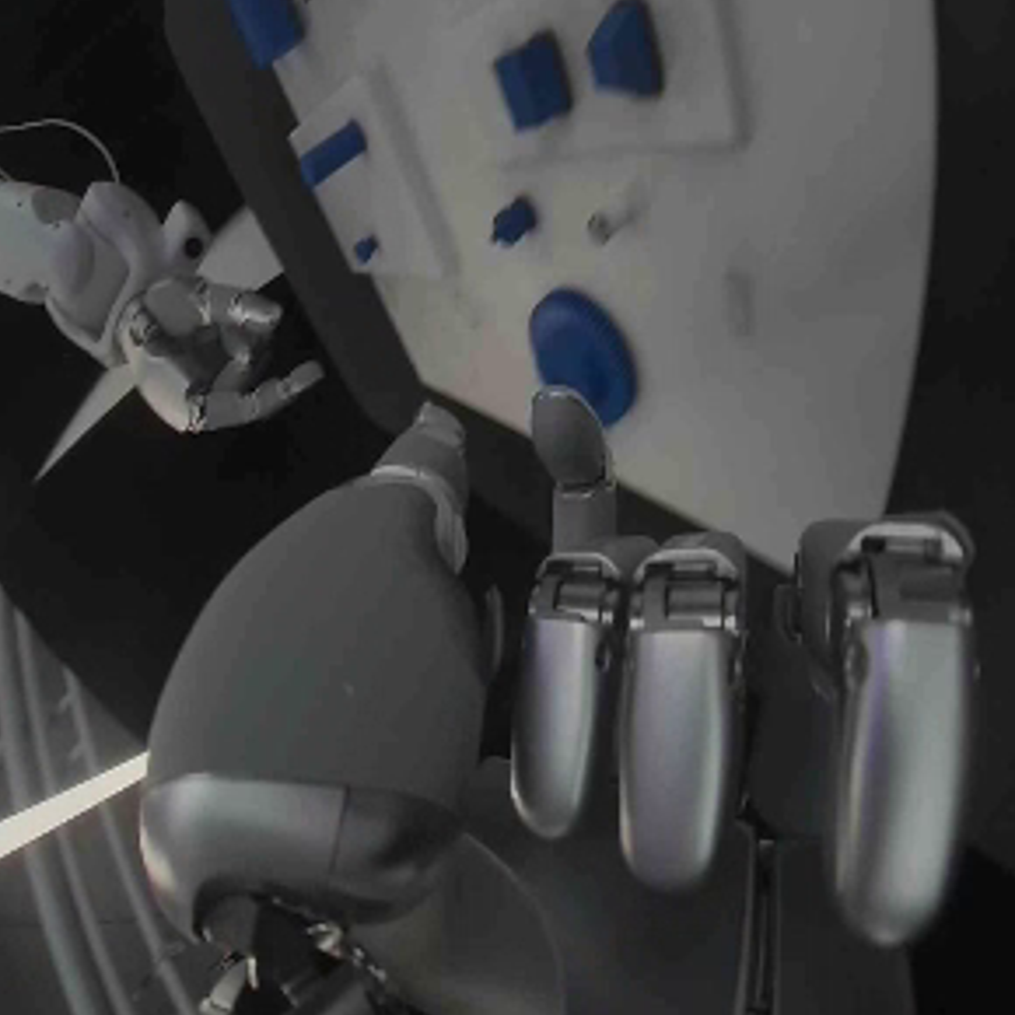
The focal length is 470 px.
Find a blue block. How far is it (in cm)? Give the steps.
Location: (533, 78)
Edge pixels: (523, 46), (547, 119)
Apparent span = √((547 − 523)² + (119 − 46)²) = 77 px
Actual span ≈ 1.9 cm
Depth = focal length × actual span ÷ apparent span = 470 × 1.9 ÷ 77 = 11.6 cm
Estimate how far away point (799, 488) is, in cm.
15.6
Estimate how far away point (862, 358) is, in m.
0.111
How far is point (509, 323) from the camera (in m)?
0.244
